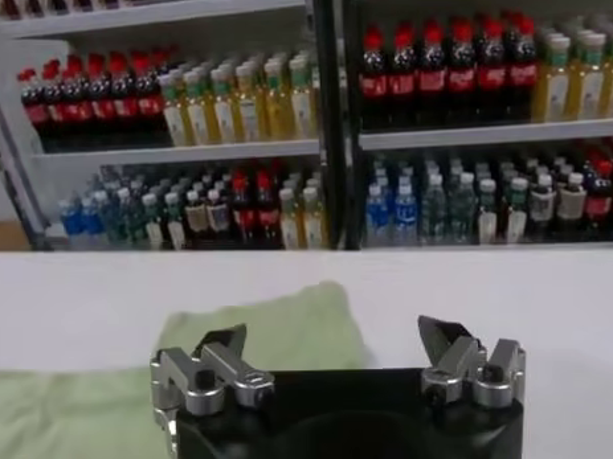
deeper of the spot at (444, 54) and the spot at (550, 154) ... spot at (550, 154)
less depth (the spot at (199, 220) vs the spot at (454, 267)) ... spot at (454, 267)
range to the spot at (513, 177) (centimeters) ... 115.4
